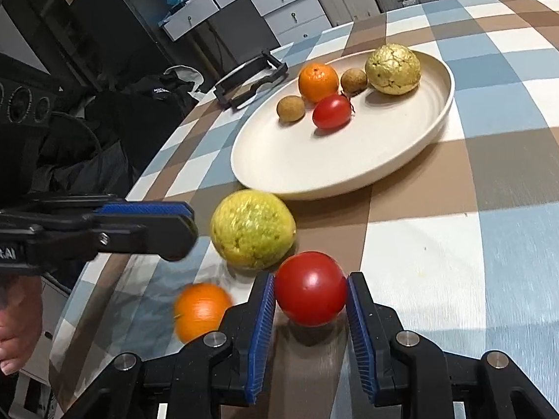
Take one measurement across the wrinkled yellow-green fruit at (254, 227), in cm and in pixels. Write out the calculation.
Physical size ≈ 4.9 cm
Opposite edges: (217, 250), (287, 208)
Apparent size = √((287 - 217)² + (250 - 208)²) = 82 px
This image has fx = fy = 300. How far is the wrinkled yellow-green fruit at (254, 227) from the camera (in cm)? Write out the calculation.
Depth = focal length · physical size / apparent size = 300 · 4.9 / 82 = 17.9 cm
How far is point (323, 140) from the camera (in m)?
0.26
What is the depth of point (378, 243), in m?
0.17
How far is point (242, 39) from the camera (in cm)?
213.5
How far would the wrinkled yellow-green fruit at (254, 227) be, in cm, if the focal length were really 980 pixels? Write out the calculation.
Depth = focal length · physical size / apparent size = 980 · 4.9 / 82 = 58.6 cm
